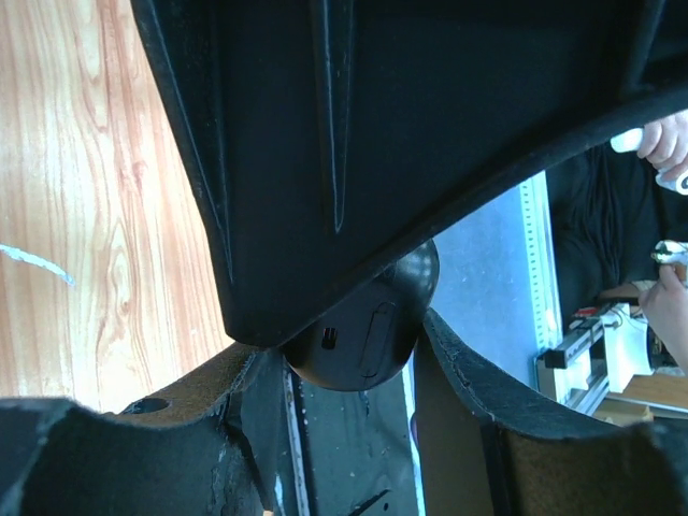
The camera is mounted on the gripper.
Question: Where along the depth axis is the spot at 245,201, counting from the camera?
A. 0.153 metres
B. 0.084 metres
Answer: B

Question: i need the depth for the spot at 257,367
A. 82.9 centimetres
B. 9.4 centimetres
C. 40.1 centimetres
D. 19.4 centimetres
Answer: B

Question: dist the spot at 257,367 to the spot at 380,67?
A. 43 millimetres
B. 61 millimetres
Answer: B

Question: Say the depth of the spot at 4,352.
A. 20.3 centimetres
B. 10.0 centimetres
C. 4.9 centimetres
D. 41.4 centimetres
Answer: A

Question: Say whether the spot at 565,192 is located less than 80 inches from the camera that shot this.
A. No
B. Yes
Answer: B

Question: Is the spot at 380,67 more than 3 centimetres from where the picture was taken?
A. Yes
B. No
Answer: A

